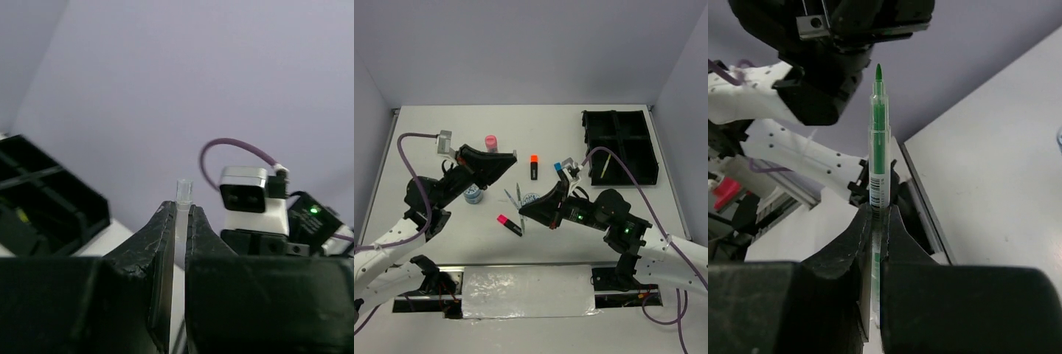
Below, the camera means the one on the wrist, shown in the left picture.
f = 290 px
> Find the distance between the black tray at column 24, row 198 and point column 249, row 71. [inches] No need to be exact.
23 in
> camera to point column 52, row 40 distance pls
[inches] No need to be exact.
31 in
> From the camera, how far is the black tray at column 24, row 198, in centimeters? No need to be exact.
63 cm
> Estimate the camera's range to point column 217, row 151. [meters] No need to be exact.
0.76 m
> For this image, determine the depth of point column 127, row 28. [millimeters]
741 mm
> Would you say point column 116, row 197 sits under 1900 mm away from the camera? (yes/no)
yes
